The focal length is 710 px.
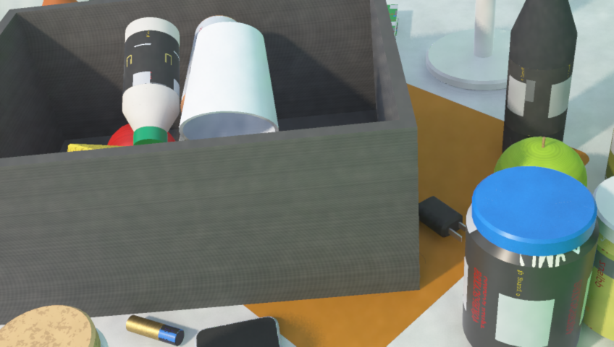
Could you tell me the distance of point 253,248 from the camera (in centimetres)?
58.2

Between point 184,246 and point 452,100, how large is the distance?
1.341ft

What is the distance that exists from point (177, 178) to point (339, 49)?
1.060 ft

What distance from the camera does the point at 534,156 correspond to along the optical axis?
62.4 cm

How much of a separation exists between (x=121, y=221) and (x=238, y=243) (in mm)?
95

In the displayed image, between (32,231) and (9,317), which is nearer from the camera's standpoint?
(32,231)

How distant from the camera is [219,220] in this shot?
56.3 cm

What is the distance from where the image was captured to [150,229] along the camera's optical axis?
1.862 feet

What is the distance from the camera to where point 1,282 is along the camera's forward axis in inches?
23.67

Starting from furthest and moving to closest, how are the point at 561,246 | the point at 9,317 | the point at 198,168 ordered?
1. the point at 9,317
2. the point at 198,168
3. the point at 561,246

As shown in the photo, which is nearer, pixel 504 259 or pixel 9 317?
pixel 504 259

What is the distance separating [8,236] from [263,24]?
0.352m

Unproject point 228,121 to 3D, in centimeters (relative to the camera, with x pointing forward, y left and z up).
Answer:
(61.8, 6.8, 4.6)

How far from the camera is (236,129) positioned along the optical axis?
0.616 metres

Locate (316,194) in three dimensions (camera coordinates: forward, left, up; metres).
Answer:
(0.548, -0.008, -0.016)

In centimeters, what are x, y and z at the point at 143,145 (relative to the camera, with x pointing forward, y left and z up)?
(53.0, 12.2, 2.1)

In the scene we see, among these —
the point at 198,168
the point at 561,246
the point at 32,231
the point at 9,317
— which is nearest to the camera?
the point at 561,246

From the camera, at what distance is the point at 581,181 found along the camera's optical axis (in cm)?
62.2

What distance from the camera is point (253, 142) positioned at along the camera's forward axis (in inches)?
20.39

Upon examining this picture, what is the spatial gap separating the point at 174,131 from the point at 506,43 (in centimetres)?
43.6

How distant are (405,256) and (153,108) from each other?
0.254m

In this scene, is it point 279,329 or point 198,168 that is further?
point 279,329

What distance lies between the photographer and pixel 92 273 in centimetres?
59.7
